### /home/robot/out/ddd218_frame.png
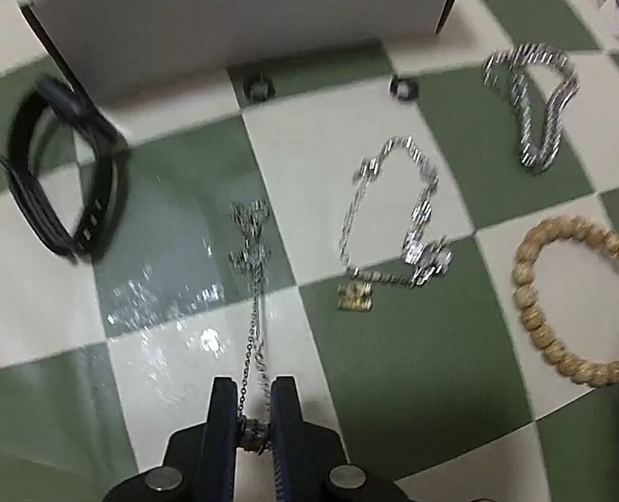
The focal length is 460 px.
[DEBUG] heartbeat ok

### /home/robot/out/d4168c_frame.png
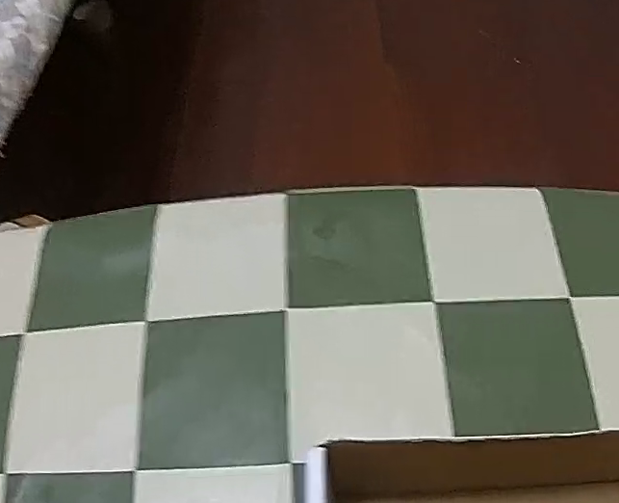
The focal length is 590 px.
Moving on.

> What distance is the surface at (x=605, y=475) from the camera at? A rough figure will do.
9 inches.
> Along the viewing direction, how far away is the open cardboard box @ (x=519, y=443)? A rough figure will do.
8 inches.
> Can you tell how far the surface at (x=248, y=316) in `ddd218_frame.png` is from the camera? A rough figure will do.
7 inches.
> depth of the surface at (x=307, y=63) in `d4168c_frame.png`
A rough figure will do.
45 inches.
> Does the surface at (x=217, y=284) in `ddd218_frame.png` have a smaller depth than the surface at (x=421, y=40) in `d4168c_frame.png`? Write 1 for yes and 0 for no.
1
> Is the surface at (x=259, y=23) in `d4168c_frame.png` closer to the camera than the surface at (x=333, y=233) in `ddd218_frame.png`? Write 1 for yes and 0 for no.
0
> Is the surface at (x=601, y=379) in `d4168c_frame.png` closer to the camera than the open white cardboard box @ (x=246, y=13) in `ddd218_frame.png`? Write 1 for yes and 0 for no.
0
